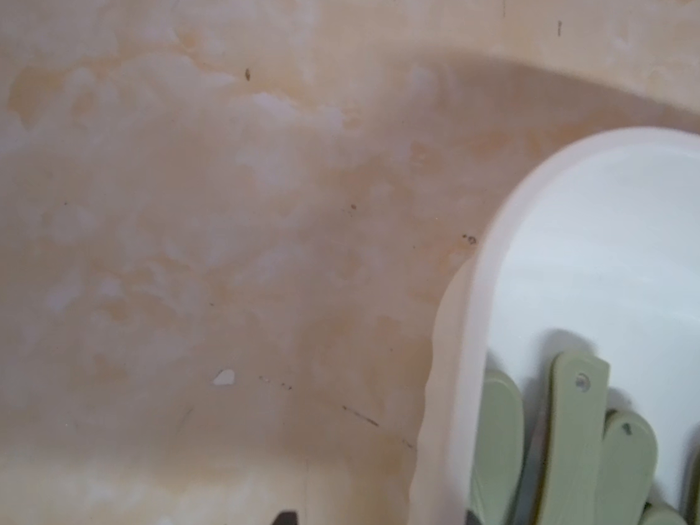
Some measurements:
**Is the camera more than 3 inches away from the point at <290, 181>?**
Yes

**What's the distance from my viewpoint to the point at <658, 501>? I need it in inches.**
5.6

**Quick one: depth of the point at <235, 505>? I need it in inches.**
5.2

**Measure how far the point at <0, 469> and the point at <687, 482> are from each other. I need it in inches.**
9.2

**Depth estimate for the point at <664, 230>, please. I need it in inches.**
5.6

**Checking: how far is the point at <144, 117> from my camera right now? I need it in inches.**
6.0

